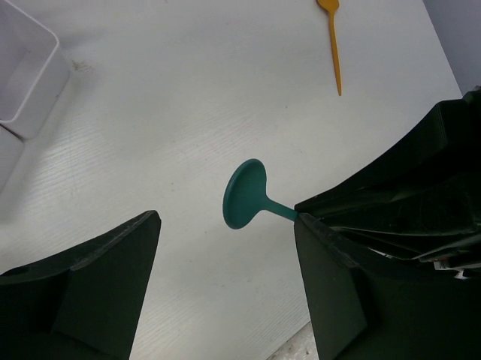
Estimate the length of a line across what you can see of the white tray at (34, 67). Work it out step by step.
Actual size ≈ 11.2 cm
Opposite edges: (34, 19), (34, 136)
Size in the image = 136 - 19 = 117 px
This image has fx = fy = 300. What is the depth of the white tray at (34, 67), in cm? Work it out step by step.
Distance = focal length · actual size / size in the image = 300 · 11.2 / 117 = 28.7 cm
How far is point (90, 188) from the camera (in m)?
0.33
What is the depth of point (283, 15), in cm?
43.6
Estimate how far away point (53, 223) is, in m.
0.31
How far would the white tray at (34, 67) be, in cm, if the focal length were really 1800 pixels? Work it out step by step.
Distance = focal length · actual size / size in the image = 1800 · 11.2 / 117 = 172.3 cm
